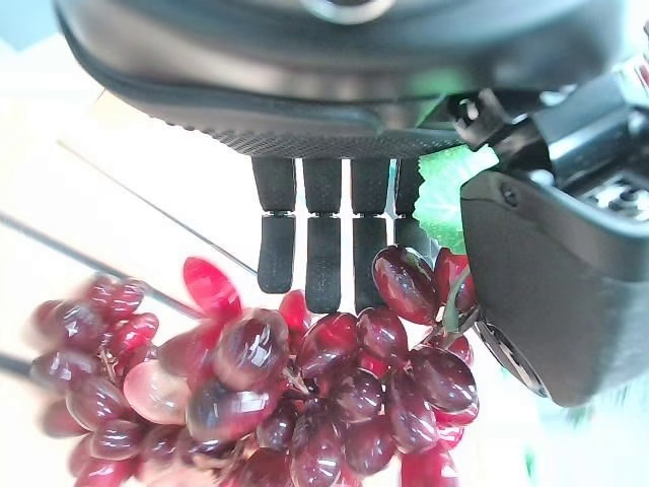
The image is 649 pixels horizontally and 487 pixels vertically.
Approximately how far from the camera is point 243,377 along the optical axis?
6.9 cm

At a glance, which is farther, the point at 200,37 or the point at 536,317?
the point at 536,317

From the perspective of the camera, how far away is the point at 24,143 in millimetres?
208

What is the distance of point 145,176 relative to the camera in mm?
274

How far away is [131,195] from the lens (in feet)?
0.84

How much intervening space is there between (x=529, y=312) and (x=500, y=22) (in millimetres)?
59

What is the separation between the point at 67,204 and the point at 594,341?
293 mm

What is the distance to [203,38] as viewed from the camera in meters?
0.04

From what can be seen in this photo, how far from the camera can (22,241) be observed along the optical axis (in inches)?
7.33

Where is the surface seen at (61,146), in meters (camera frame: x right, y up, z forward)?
(-0.208, 0.080, 0.228)

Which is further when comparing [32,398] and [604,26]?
[32,398]

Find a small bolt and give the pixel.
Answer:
(469, 108)

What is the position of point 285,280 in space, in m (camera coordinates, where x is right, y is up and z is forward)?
(-0.024, -0.012, 0.137)

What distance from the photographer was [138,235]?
24.8 cm

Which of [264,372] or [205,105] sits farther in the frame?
[264,372]

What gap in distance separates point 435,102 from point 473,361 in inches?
2.87

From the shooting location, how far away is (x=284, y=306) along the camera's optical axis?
120 millimetres

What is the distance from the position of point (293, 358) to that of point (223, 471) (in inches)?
1.80
